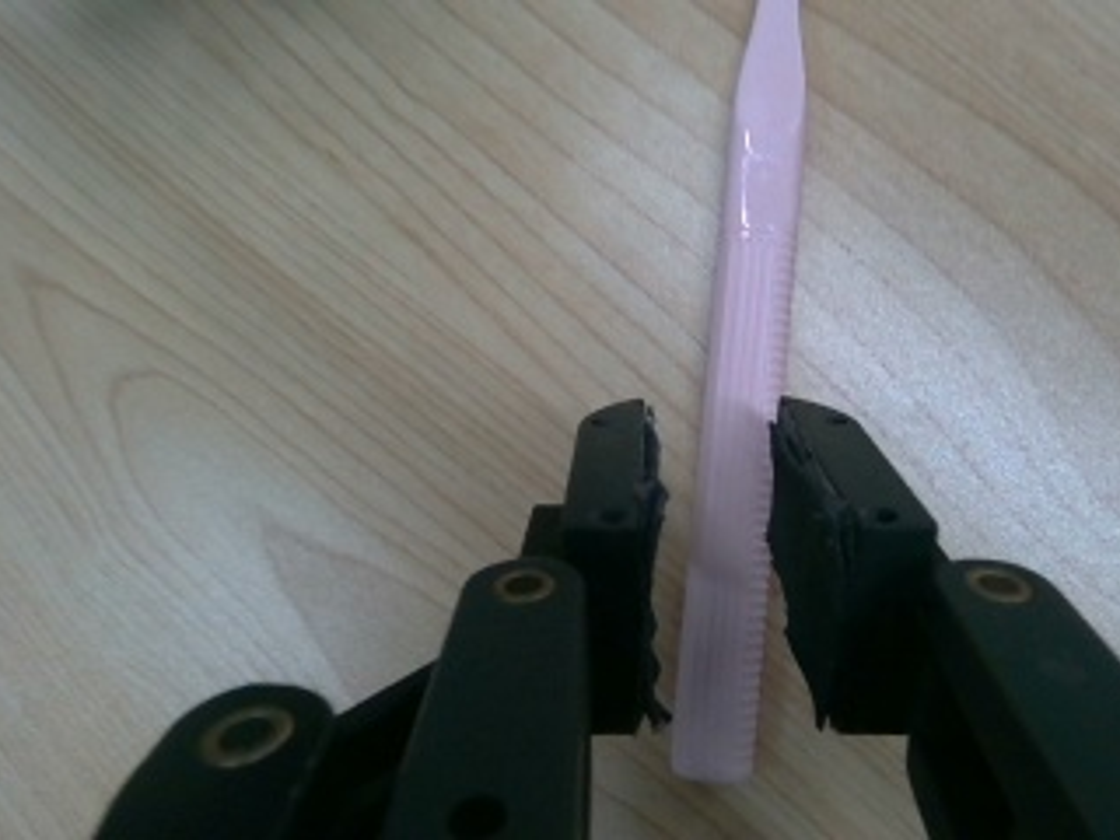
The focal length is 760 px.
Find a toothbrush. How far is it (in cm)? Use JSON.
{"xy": [754, 264], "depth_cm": 12.9}
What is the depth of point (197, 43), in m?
0.148
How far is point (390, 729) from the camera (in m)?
0.063
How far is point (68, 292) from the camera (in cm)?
14.6
